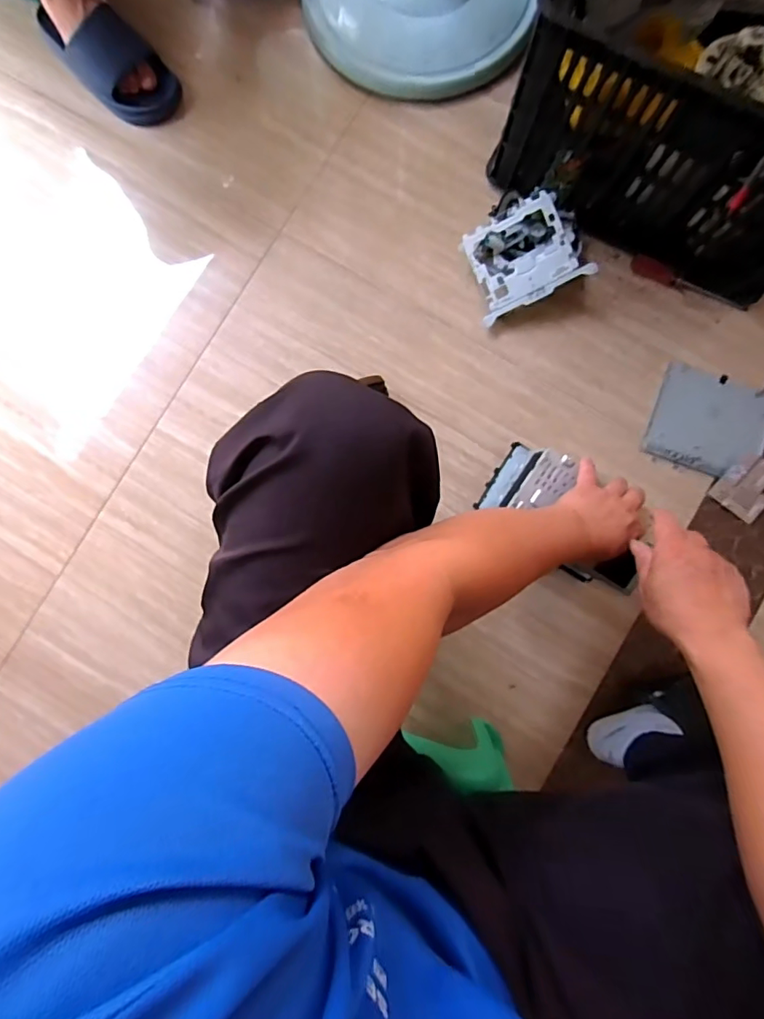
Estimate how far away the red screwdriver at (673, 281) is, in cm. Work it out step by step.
Edges: (630, 261), (749, 308)
True size across the view: about 20.1 cm
Size in pixels = sqrt((749 - 630)^2 + (308 - 261)^2) = 128 px
Focal length: about 530 px
Depth = focal length * true size / size in pixels = 530 * 20.1 / 128 = 83.2 cm
